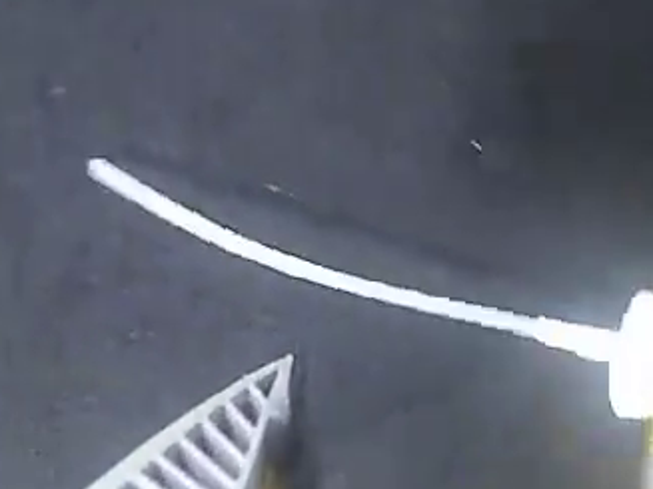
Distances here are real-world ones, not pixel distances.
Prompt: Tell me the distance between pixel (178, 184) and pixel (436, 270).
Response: 0.055 meters

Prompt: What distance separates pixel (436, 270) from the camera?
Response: 0.179 meters

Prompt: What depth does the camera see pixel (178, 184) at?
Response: 0.186 meters

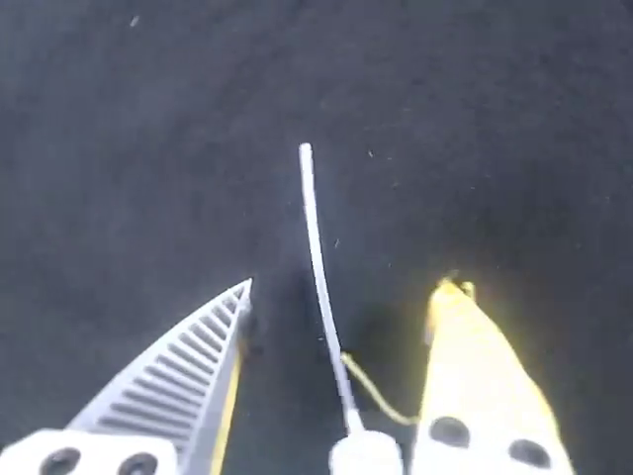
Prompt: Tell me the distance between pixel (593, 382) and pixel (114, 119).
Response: 0.191 meters

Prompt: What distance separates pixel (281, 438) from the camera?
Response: 0.161 meters

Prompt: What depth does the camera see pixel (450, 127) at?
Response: 0.148 meters

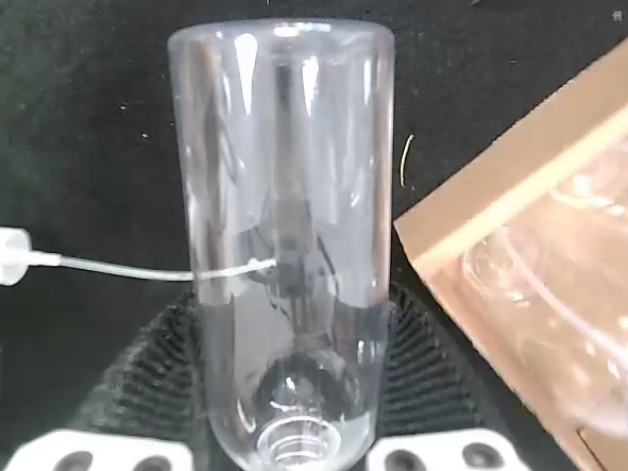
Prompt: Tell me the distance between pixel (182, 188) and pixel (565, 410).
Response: 0.205 meters

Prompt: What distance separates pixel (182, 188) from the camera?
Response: 0.201 meters

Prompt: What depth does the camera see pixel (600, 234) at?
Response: 0.200 meters

